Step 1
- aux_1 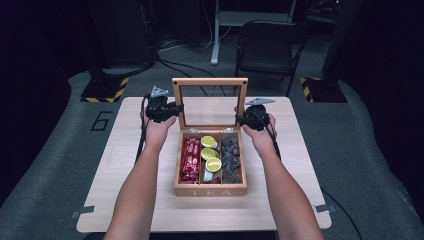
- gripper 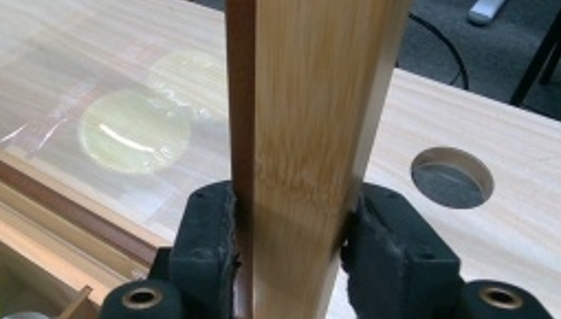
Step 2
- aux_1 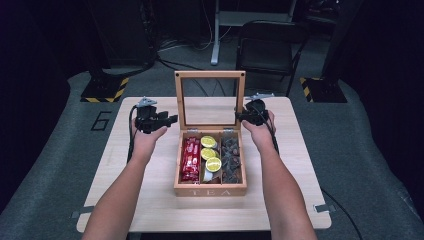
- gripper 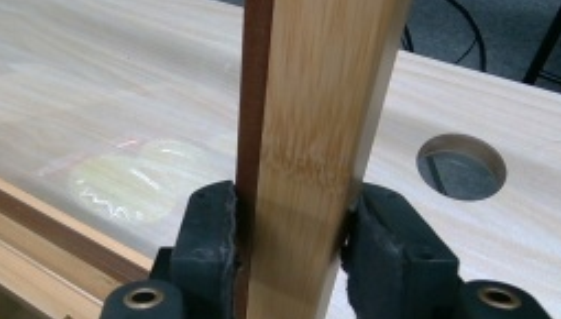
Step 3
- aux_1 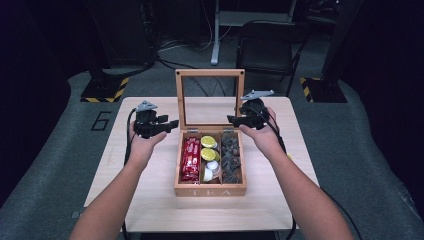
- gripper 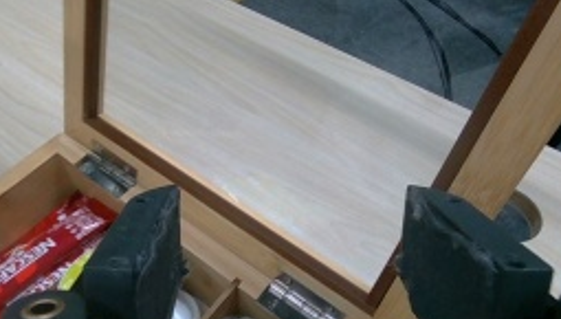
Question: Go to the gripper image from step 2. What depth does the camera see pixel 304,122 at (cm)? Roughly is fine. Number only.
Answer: 7

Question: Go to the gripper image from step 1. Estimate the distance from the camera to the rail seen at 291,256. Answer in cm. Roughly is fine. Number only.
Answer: 10

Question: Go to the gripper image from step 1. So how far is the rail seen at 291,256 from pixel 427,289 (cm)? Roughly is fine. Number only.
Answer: 3

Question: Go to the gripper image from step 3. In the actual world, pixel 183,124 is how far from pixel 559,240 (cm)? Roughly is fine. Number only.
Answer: 28

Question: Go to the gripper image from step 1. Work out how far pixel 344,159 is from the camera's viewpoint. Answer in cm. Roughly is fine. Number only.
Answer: 8

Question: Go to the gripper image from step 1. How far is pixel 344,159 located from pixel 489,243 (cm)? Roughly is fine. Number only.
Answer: 23

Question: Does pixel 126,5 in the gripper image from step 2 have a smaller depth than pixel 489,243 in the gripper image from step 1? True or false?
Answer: false

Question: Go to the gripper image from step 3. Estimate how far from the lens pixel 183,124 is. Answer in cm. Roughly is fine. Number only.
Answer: 24

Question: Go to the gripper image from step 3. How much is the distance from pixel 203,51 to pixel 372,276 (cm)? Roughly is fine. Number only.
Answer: 13

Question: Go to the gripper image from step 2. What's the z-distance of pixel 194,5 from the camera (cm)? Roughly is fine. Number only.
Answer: 40

